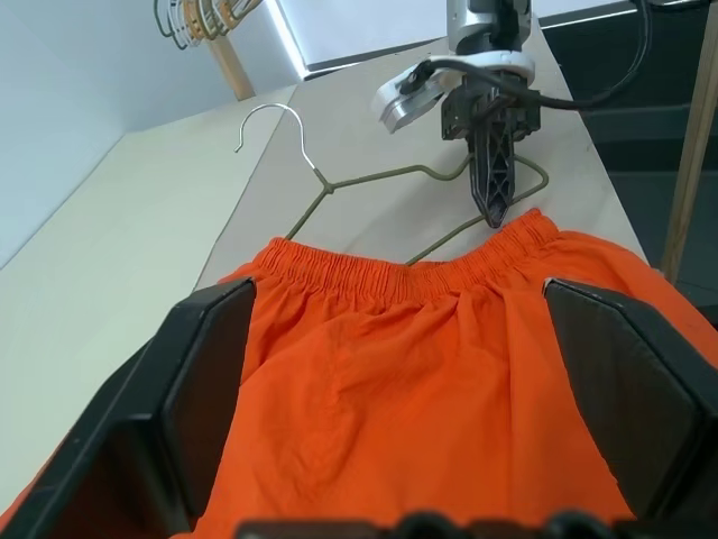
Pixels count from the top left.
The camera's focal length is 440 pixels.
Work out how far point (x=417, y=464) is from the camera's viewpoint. About 9.6 inches.
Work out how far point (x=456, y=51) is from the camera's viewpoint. About 13.6 inches.
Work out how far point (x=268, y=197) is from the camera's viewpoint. About 21.1 inches.
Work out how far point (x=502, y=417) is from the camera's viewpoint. About 9.6 inches.
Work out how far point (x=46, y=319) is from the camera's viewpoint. About 20.9 inches.
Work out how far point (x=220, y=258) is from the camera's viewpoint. About 19.0 inches.
